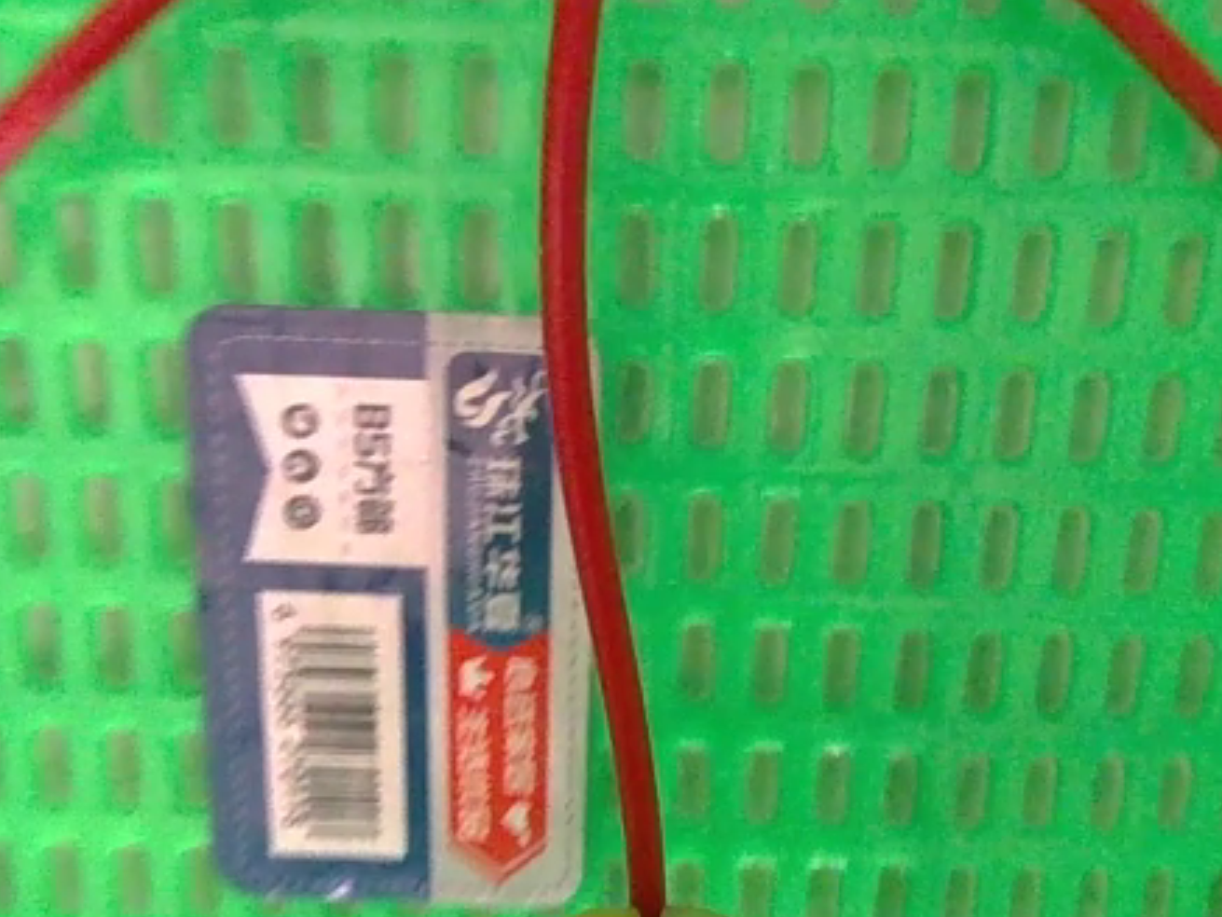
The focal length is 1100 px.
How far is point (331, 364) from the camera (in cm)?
9.1
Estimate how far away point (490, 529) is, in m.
0.095
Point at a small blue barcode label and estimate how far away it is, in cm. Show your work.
Location: (350, 636)
Endpoints: (374, 314), (408, 897)
Size in the image = √((408 − 374)² + (897 − 314)²) = 584 px
Physical size ≈ 5.4 cm
Depth = focal length × physical size / size in the image = 1100 × 5.4 / 584 = 10.2 cm
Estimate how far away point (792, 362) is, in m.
0.094
